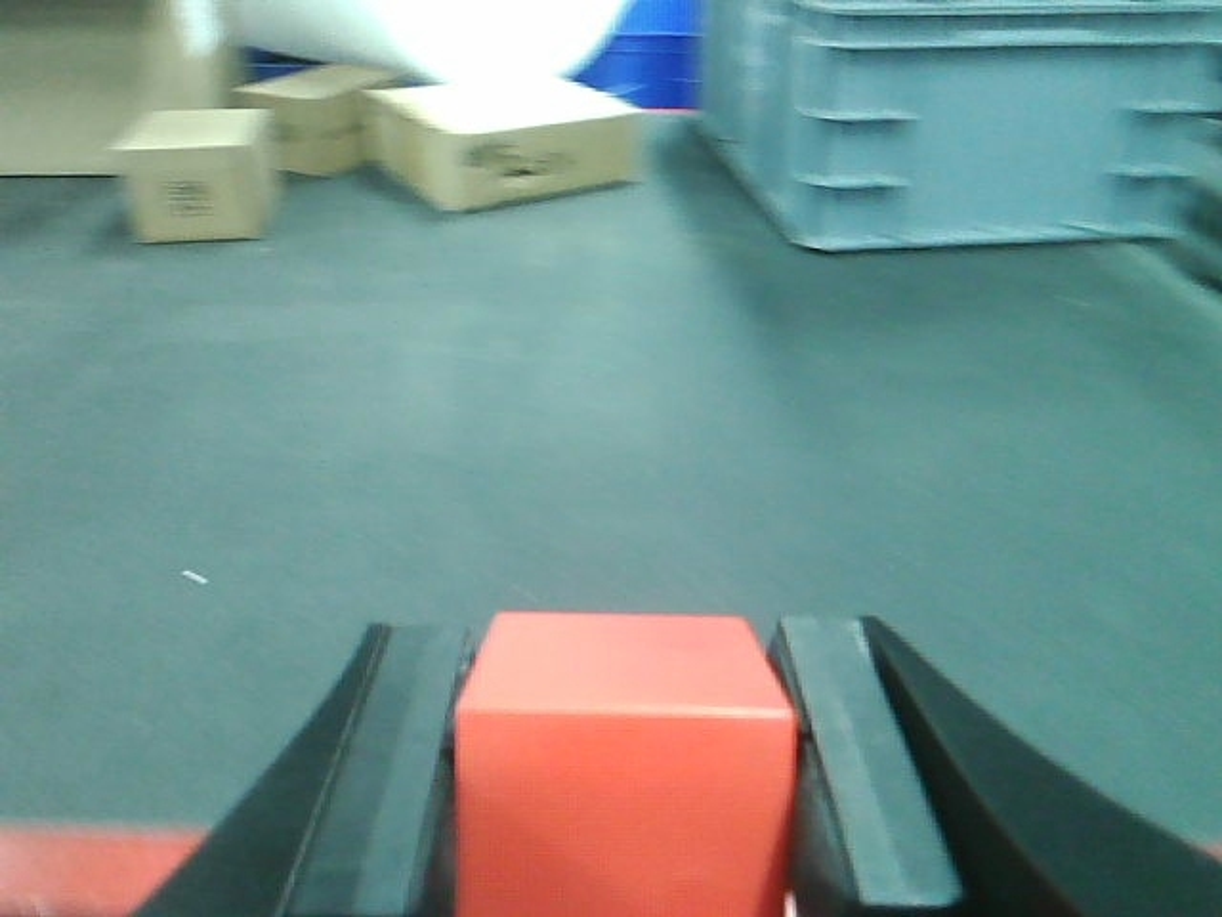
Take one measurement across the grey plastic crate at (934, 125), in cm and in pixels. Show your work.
Physical size ≈ 52.8 cm
Endpoints: (703, 125), (1198, 125)
Size in pixels = 1198 - 703 = 495 px
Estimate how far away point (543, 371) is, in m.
0.734
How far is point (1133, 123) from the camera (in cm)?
88.8
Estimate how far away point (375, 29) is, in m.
1.144
